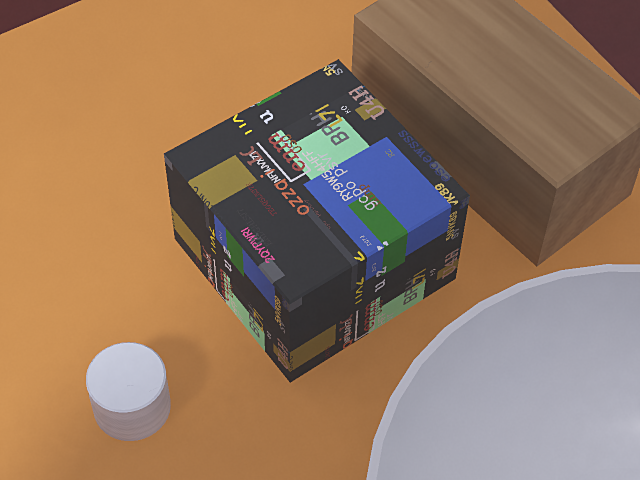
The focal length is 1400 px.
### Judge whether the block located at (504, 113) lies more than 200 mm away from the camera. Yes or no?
Yes.

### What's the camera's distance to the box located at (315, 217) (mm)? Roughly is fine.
477 mm.

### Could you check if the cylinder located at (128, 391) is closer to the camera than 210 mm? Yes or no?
No.

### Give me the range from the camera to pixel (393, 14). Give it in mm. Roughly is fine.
534 mm.

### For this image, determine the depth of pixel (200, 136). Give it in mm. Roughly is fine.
496 mm.

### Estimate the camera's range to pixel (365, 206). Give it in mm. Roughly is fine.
480 mm.

